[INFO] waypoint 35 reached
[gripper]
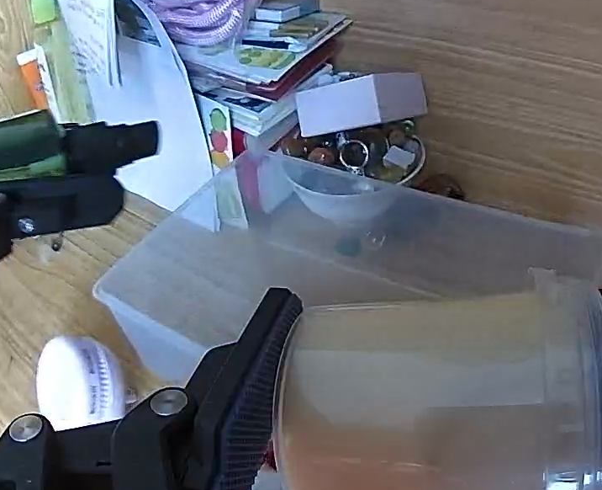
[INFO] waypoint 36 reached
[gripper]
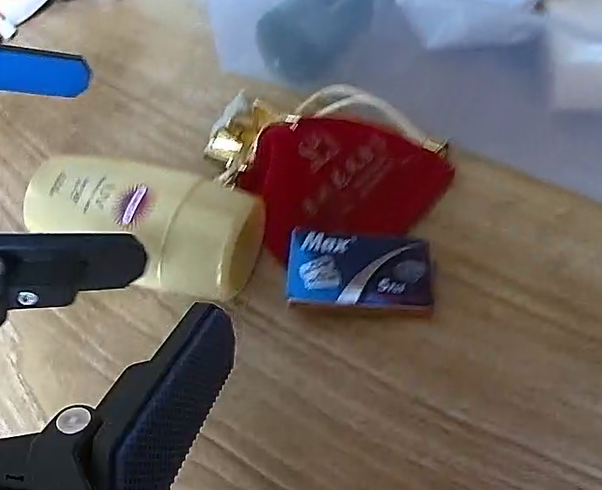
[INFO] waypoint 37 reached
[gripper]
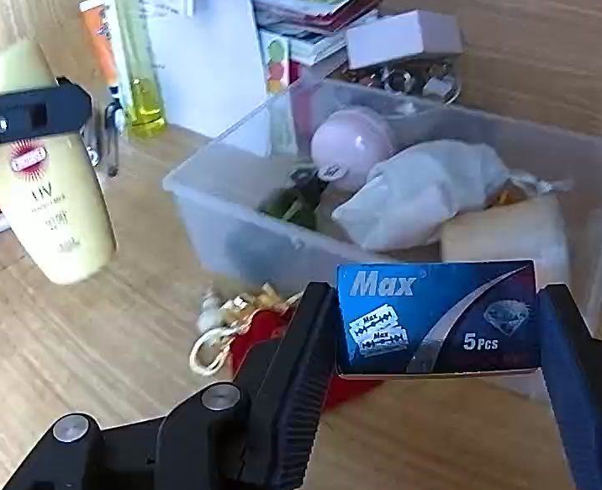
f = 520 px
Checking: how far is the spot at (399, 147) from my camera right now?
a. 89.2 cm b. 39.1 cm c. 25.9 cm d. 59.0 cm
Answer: b
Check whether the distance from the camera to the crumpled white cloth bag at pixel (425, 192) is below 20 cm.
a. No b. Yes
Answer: a
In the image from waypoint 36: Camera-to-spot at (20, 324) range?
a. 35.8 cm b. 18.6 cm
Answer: b
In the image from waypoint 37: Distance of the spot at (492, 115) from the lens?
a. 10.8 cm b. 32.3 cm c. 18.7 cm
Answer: b
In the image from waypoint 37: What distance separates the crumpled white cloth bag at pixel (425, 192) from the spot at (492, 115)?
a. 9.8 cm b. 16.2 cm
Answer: a
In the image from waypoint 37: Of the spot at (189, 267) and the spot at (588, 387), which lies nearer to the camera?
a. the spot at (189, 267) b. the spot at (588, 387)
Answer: b
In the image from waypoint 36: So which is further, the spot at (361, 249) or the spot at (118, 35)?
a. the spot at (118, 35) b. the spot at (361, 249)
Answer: a
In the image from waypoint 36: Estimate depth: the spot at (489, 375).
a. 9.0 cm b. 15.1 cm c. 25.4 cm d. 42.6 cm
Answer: b
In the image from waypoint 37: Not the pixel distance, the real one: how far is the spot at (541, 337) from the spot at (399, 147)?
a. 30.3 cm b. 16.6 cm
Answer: a
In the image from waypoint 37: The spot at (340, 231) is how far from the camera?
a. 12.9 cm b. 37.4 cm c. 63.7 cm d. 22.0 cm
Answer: b
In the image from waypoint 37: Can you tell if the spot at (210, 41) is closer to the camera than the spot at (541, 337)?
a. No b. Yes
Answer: a
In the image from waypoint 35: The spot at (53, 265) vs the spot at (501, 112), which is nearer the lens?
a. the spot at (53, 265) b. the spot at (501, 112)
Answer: b
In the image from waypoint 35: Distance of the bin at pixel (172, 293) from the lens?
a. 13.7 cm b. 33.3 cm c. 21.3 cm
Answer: b
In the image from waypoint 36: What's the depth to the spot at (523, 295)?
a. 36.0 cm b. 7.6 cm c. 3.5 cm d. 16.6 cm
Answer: d
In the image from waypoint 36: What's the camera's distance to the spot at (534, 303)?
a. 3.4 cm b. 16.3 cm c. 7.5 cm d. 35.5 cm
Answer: b
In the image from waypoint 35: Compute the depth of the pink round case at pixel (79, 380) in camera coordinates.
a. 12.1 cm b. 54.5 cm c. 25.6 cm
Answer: c
